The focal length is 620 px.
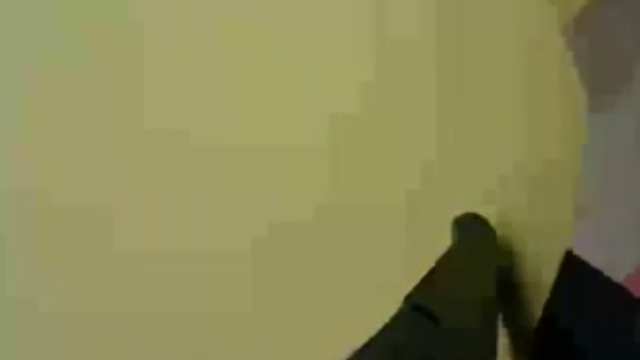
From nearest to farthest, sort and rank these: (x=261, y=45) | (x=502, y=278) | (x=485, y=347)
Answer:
(x=485, y=347)
(x=502, y=278)
(x=261, y=45)

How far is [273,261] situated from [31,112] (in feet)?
0.29

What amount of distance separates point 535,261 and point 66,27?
5.89 inches

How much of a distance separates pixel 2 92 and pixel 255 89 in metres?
0.09

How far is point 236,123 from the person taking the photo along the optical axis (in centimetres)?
15.8

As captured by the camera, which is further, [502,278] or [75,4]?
[75,4]

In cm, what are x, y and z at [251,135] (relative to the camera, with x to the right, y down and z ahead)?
(-1.6, -1.1, 15.6)

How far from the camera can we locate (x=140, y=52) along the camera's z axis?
0.17 m

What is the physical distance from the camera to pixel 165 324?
174 mm

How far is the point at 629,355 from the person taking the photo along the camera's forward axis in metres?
0.06

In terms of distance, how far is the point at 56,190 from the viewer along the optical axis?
0.623 ft

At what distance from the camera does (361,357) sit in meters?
0.06

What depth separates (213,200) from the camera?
164 millimetres

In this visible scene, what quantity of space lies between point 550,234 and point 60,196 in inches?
5.75

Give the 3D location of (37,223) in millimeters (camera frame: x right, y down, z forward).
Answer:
(-78, 12, 193)

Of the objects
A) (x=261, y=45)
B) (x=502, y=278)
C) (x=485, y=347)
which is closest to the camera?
(x=485, y=347)

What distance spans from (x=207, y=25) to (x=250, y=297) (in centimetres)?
6.8

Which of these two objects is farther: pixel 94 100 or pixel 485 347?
pixel 94 100

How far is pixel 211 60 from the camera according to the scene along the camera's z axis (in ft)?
0.52

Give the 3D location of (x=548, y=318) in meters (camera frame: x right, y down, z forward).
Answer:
(0.028, 0.017, 0.074)

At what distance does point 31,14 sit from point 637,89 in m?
0.19

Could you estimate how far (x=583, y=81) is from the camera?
20.0cm

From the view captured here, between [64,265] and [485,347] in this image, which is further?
[64,265]
